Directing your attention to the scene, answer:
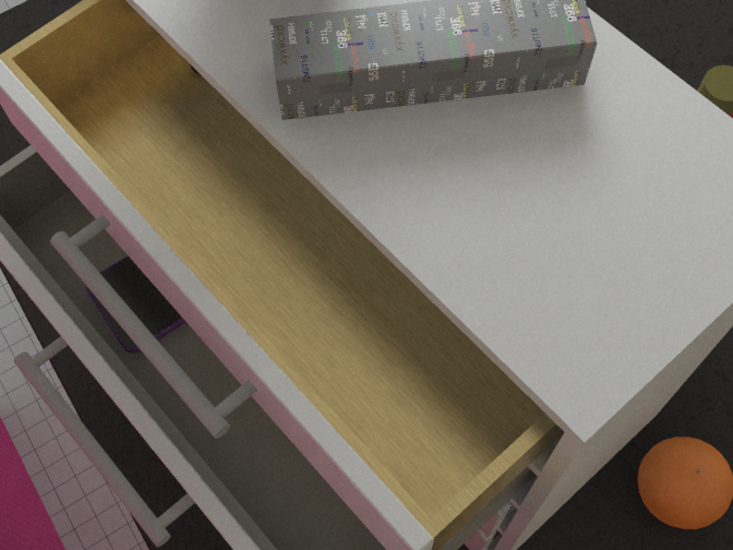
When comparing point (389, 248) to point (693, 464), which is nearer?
point (389, 248)

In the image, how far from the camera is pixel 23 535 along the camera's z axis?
4.880ft

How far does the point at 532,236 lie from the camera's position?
0.535 m

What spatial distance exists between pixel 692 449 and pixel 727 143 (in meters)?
0.341

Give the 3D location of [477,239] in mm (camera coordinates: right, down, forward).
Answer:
(61, -19, 534)

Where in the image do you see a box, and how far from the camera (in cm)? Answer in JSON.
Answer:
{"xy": [428, 54], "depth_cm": 54.0}

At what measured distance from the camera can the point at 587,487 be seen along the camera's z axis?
865 millimetres

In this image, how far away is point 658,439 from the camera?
883mm

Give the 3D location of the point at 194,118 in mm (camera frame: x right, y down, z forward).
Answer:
(-121, -111, 682)

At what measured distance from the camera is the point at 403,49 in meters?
0.542

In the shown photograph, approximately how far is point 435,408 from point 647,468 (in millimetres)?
313

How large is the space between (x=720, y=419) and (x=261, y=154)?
0.499 m

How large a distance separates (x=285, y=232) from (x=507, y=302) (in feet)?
0.602

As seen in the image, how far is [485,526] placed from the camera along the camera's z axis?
0.723 m

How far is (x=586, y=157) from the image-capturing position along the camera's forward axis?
1.823 ft

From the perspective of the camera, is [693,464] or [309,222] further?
[693,464]

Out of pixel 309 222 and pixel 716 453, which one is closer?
pixel 309 222

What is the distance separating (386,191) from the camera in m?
0.548
